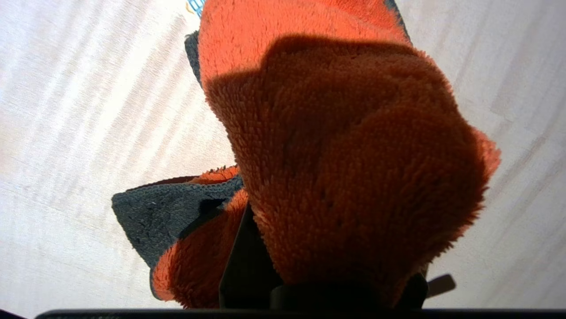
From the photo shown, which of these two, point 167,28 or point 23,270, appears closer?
point 167,28

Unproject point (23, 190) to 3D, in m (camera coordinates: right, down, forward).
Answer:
(-0.135, 0.015, 0.146)

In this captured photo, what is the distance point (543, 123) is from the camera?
5.40 inches

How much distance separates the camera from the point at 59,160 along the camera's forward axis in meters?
0.14

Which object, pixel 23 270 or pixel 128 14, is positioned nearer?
pixel 128 14

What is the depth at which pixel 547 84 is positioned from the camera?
13.4 cm

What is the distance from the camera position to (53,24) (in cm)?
13.0

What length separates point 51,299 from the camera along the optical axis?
6.30 inches

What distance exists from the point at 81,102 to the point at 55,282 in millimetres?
102

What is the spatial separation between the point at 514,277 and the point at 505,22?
132 millimetres

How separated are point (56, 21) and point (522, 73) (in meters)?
0.22

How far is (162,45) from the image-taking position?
0.13 meters

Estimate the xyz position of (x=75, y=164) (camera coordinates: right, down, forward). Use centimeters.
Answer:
(-10.5, 0.2, 14.3)

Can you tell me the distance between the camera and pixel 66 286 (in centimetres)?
15.8

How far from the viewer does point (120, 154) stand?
142 millimetres

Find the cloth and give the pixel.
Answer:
(344, 160)

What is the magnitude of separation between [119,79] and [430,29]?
0.482 feet
